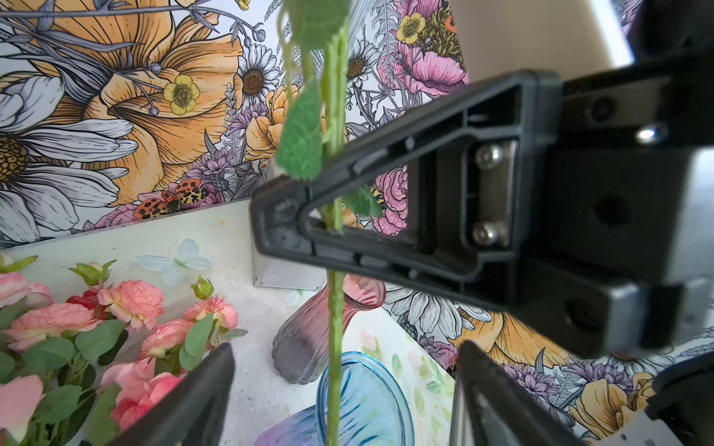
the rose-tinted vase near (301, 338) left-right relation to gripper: Left.
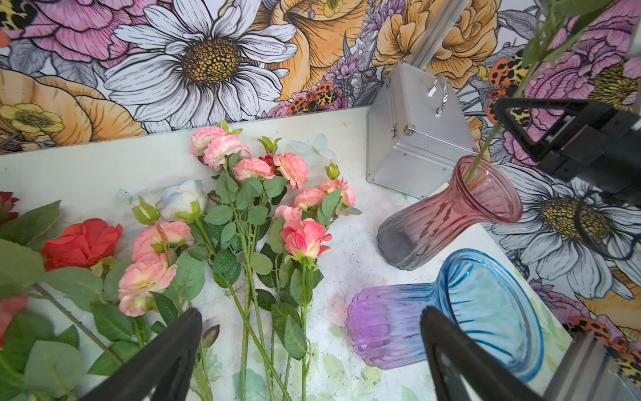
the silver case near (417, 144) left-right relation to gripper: Right.
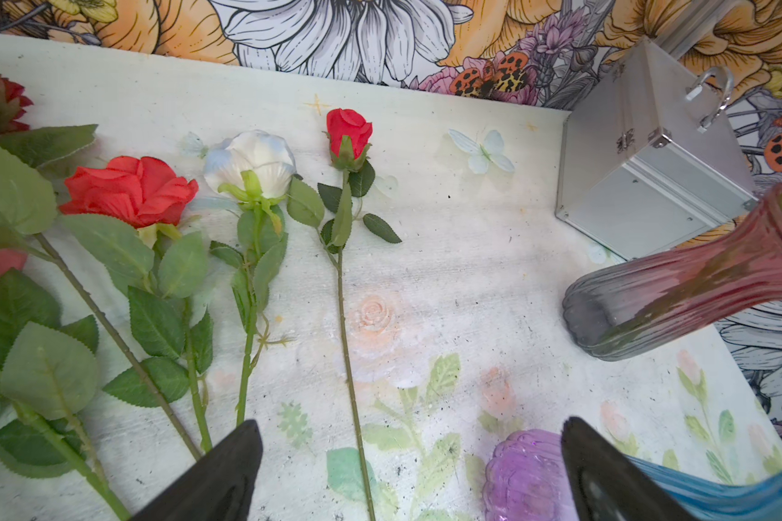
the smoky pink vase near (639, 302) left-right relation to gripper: Right.
